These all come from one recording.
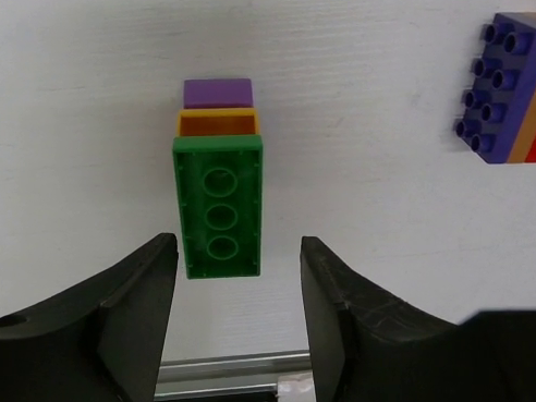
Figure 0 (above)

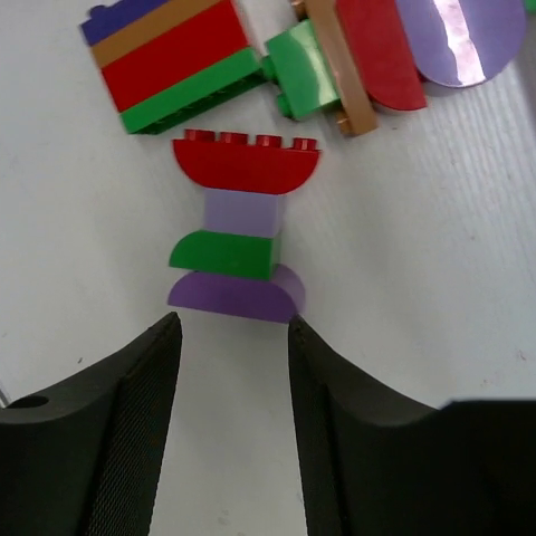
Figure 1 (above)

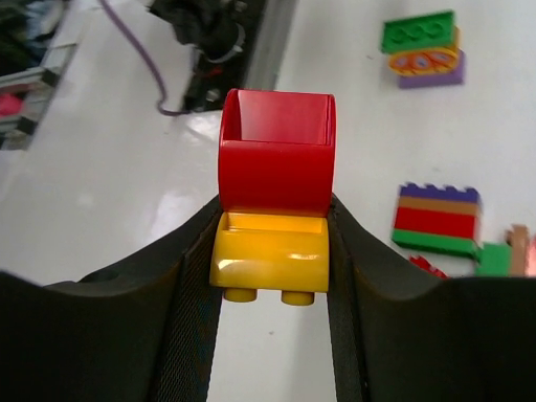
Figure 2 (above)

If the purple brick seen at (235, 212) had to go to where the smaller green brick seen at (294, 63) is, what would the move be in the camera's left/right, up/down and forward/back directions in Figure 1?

0.024m right, 0.054m up, 0.022m back

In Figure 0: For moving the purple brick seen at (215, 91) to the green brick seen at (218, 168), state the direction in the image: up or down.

down

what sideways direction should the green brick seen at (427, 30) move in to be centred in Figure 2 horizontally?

left

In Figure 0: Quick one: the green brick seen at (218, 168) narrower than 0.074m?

yes

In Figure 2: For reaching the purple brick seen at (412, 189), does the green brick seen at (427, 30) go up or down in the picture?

down

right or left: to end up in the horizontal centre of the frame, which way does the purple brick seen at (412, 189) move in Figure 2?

left

